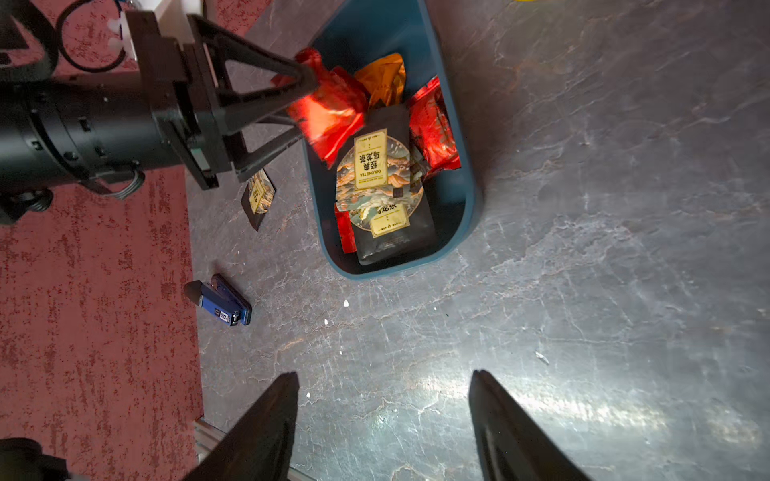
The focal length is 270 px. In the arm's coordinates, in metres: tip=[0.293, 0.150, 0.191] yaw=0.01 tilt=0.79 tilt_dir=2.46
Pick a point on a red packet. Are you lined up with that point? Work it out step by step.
Red packet: pixel (329, 117)
Spot straight below the gripper: (507, 300)
Offset right in the picture ≈ -0.106 m
Offset up in the picture ≈ 0.139 m
Picture right, in the arm's axes = (cos(yaw), sin(yaw)) = (cos(0.01), sin(0.01)) = (1.000, 0.010)
Picture up, in the arm's axes = (-sin(yaw), cos(yaw)) = (-0.010, 1.000)
Move = offset right × picture right + offset up × picture up = -0.106 × (1.000, 0.010) + 0.139 × (-0.010, 1.000) = (-0.107, 0.138) m
Target = tip + move = (0.293, 0.150) + (-0.107, 0.138) = (0.186, 0.288) m
Distance to move = √((-0.107)² + 0.138²) = 0.175 m
Lined up (within 0.02 m)? 0.175 ≥ 0.02, so no
